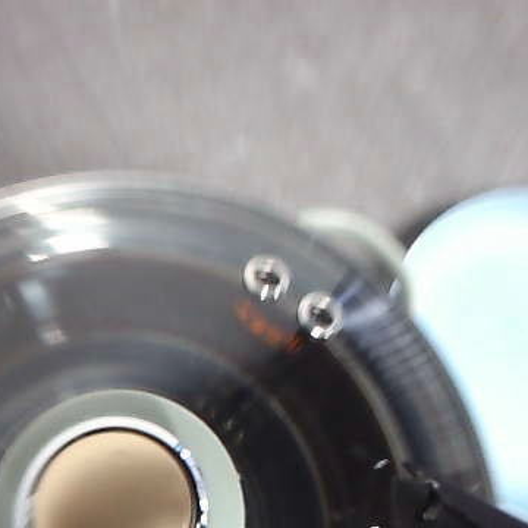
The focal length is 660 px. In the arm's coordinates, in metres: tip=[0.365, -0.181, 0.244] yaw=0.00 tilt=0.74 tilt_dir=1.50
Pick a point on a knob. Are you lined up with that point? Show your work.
Knob: at (113, 514)
Going straight down, the gripper lands at: (181, 511)
Gap right in the picture ≈ -0.016 m
Gap up in the picture ≈ -0.001 m
Picture right, in the arm's axes = (cos(yaw), sin(yaw)) = (cos(0.00), sin(0.00)) = (1.000, 0.000)
Picture up, in the arm's axes = (-sin(yaw), cos(yaw)) = (0.000, 1.000)
Move = gap right × picture right + gap up × picture up = -0.016 × (1.000, 0.000) + (-0.001) × (0.000, 1.000) = (-0.016, -0.001) m
Goal = tip + move = (0.365, -0.181) + (-0.016, -0.001) = (0.349, -0.182) m
Length of the move = √((-0.016)² + (-0.001)²) = 0.016 m
Lined up (within 0.02 m)? 0.016 < 0.02, so yes
